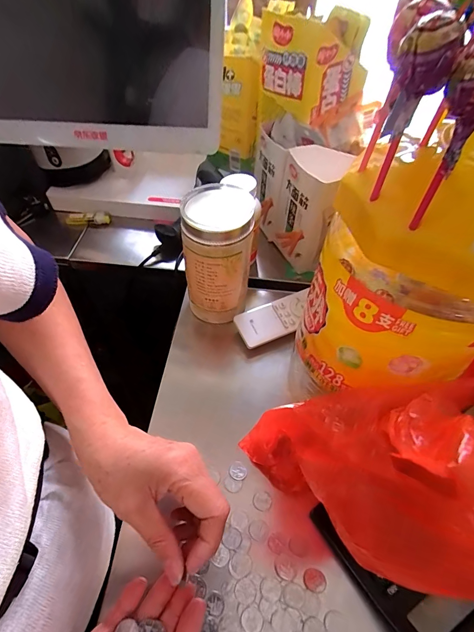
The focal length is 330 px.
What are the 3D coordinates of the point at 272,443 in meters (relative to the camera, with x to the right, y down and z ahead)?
(0.033, 0.129, 0.313)

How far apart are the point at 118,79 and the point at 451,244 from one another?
1642 millimetres

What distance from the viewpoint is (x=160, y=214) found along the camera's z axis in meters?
0.552

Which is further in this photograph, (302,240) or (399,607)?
(302,240)

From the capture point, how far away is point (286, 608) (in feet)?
0.808

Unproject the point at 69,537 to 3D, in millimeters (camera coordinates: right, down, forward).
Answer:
(-127, 169, 215)

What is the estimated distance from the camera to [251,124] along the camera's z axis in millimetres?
576

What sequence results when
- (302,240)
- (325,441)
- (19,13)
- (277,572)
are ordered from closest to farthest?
(325,441), (277,572), (302,240), (19,13)

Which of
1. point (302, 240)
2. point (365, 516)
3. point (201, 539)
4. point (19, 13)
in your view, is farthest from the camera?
point (19, 13)

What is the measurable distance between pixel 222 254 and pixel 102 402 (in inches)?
7.54

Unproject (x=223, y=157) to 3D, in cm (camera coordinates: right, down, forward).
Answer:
(-3.1, -28.3, 65.5)

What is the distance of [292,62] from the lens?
461 mm

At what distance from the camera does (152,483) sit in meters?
0.197

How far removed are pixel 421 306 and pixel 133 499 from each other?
0.216 m

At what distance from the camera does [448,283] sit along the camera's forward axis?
186 millimetres

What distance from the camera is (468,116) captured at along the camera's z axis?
146 mm

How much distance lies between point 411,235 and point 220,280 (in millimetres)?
224

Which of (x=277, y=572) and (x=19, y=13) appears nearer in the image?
(x=277, y=572)

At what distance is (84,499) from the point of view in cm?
24.2

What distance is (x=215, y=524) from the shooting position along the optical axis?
0.192 metres

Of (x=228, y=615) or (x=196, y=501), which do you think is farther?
(x=228, y=615)

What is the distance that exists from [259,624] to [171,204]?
543mm

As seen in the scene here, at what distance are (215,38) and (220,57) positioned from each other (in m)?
0.019
